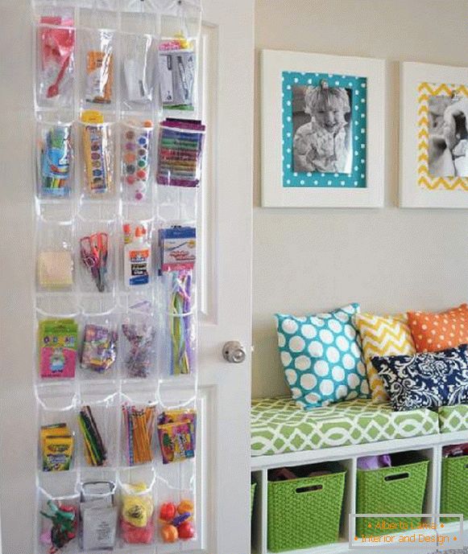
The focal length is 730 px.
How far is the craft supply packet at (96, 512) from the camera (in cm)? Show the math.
Opposite edges: (96, 480), (100, 550)
Actual size ≈ 20.0 cm
Apparent size = sqrt((100 - 96)^2 + (550 - 480)^2) = 70 px
Distance from the camera = focal length * actual size / apparent size = 730 * 20.0 / 70 = 208.6 cm
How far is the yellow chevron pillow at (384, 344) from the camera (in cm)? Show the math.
Opposite edges: (361, 312), (382, 400)
Actual size ≈ 37.8 cm
Apparent size = sqrt((382 - 361)^2 + (400 - 312)^2) = 90 px
Distance from the camera = focal length * actual size / apparent size = 730 * 37.8 / 90 = 306.6 cm
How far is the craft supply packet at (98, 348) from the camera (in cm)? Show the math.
Opposite edges: (98, 325), (98, 373)
Actual size ≈ 13.4 cm
Apparent size = 373 - 325 = 48 px
Distance from the camera = focal length * actual size / apparent size = 730 * 13.4 / 48 = 203.8 cm
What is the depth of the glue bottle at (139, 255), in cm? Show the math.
Opposite edges: (137, 224), (137, 286)
Actual size ≈ 17.6 cm
Apparent size = 286 - 224 = 62 px
Distance from the camera = focal length * actual size / apparent size = 730 * 17.6 / 62 = 207.2 cm
